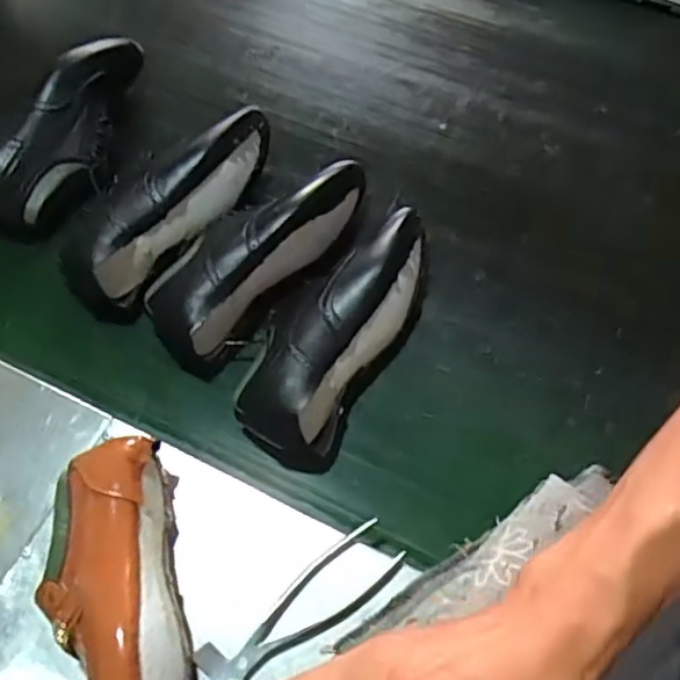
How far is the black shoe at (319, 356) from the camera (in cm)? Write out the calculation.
Edges: (413, 208), (266, 452)
True size across the line of sight: about 26.1 cm
Apparent size = sqrt((413 - 266)^2 + (452 - 208)^2) = 285 px
Focal length: about 710 px
Depth = focal length * true size / apparent size = 710 * 26.1 / 285 = 65.0 cm
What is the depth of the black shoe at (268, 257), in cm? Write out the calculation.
Edges: (351, 159), (174, 359)
True size across the line of sight: about 26.2 cm
Apparent size = sqrt((351 - 174)^2 + (359 - 159)^2) = 267 px
Depth = focal length * true size / apparent size = 710 * 26.2 / 267 = 69.7 cm
